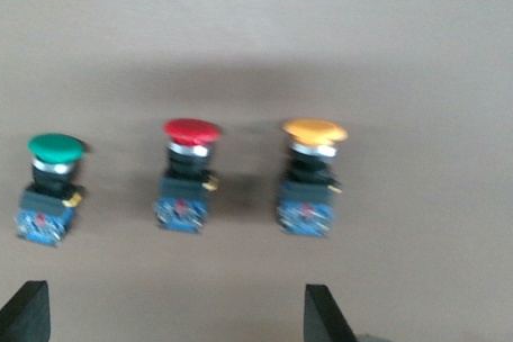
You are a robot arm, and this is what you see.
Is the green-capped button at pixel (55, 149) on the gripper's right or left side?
left
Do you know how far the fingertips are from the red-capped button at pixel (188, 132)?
15.0 centimetres
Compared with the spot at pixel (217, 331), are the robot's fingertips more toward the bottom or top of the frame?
top
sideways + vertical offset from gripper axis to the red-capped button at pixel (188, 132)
0.3 centimetres to the left and 4.7 centimetres up
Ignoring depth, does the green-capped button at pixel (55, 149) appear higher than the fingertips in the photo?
yes
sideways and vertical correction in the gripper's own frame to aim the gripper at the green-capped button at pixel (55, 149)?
9.7 centimetres to the left and 3.4 centimetres up
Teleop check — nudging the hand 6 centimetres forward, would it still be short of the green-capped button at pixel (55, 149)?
yes
